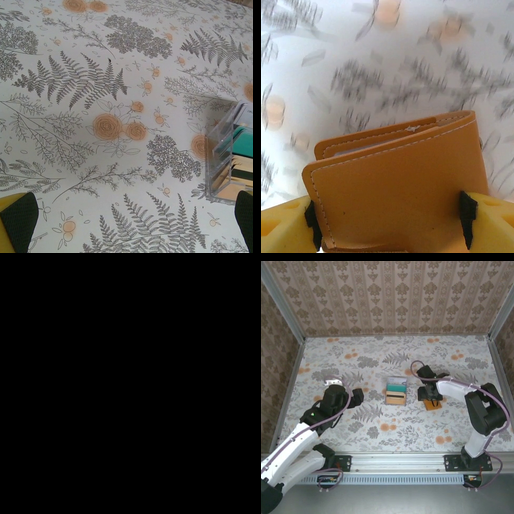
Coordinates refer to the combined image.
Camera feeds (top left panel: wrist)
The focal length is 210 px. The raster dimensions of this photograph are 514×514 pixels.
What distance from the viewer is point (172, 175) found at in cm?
27.7

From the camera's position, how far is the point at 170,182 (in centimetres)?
27.3

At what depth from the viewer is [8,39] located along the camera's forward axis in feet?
0.992

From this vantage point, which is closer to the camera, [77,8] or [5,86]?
[5,86]

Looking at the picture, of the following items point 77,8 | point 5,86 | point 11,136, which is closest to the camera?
point 11,136

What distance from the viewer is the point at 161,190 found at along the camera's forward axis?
0.873 feet

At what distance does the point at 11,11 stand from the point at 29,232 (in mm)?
354

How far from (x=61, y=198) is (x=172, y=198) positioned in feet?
0.451

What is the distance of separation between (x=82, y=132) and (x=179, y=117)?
150mm

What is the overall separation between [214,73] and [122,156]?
0.245 metres

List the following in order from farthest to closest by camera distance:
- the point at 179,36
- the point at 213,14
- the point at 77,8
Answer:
the point at 213,14
the point at 179,36
the point at 77,8

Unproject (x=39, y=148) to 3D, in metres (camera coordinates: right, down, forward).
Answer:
(-0.106, 0.027, 0.251)

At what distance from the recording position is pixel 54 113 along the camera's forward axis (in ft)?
0.898

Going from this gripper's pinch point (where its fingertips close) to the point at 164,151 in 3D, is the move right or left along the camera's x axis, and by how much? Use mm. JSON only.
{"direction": "right", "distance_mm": 50}

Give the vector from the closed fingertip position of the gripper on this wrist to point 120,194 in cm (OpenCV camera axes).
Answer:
(-1.2, 4.9, 15.8)

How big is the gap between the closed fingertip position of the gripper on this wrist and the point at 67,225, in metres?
0.167

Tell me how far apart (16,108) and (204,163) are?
267 mm

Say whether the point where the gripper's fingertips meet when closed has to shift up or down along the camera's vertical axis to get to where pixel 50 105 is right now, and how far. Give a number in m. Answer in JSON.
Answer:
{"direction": "up", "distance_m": 0.063}

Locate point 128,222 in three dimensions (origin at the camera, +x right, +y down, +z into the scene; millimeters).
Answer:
(3, 113, 241)

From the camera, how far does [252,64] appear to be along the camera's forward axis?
415mm

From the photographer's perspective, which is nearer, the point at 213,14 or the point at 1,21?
the point at 1,21

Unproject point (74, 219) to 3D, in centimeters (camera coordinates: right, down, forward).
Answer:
(-5.8, 10.4, 23.0)

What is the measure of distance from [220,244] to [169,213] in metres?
0.077

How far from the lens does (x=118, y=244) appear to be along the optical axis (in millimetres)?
229

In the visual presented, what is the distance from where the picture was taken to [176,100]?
0.330 m

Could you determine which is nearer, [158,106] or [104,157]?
[104,157]

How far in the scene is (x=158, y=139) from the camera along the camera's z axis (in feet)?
0.966
